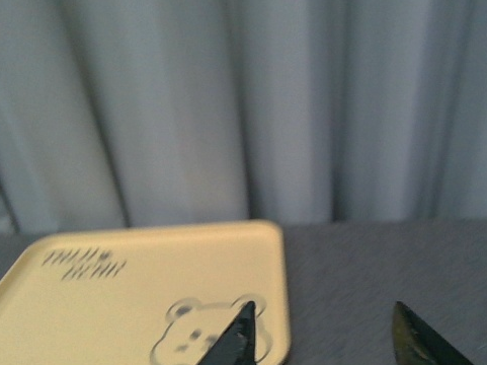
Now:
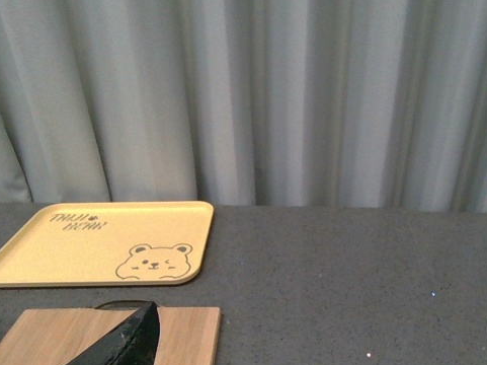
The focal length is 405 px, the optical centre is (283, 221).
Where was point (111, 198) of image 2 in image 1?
[128, 221]
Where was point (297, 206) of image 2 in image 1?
[395, 220]
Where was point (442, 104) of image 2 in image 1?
out of view
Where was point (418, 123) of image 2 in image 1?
out of view
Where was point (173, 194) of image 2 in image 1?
[217, 210]
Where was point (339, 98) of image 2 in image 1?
[461, 60]
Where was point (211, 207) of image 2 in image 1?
[277, 230]
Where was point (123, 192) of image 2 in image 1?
[144, 211]
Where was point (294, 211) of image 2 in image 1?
[394, 229]
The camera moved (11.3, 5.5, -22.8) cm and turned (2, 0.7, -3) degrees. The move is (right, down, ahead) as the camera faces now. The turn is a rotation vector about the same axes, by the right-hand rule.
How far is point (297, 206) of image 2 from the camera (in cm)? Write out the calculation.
In image 1: (395, 220)
Lens distortion: small
With the camera's turn undone = (395, 220) rotated by (-2, -0.7, 3) degrees = (389, 240)
Parallax in x = 389 − 297 = 92 px
Pixels from centre = 389 − 283 = 106 px
Depth = (focal length × move right − pixels from centre × move ahead) / parallax = (405 × 11.3 − 106 × (-22.8)) / 92 = (4576.5 − (-2416.8)) / 92 = 6993.3 / 92 = 76.0 cm
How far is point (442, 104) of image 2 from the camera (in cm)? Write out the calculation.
In image 1: out of view, so can't triangulate
Estimated depth ≈ 67.9 cm
